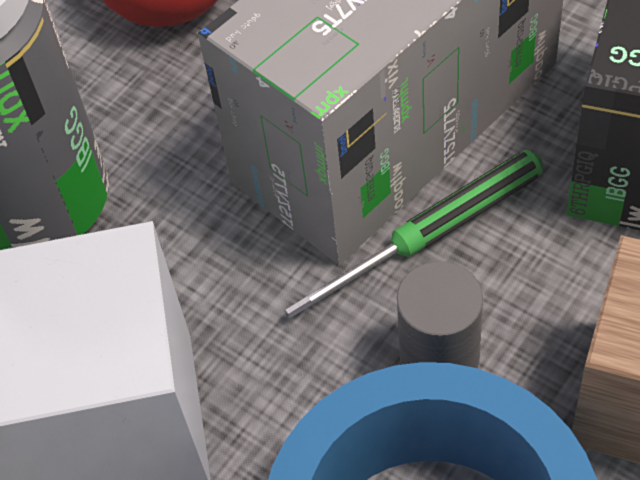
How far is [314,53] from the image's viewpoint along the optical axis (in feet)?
1.431

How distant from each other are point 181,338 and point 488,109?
161 millimetres

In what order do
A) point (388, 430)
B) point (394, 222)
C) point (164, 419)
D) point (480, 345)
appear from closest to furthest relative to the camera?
point (164, 419), point (388, 430), point (480, 345), point (394, 222)

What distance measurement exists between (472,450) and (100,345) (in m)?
0.130

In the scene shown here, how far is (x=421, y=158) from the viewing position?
0.495 meters

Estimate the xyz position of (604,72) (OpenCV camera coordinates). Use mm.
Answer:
(96, -57, 436)

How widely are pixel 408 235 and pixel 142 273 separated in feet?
0.394

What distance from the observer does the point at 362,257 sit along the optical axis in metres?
0.496

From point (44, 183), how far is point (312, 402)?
0.412ft

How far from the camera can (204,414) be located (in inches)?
18.30

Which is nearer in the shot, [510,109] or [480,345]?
[480,345]

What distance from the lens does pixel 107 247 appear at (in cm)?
41.3

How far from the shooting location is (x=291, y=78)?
43.1cm

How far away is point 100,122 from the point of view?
0.543m

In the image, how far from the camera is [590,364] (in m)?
0.398

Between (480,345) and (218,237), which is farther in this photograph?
(218,237)

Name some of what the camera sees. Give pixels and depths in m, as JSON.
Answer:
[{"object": "cylinder", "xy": [440, 315], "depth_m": 0.431}]

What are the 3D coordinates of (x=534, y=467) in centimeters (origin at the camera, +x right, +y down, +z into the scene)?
(6.7, 7.1, 40.5)
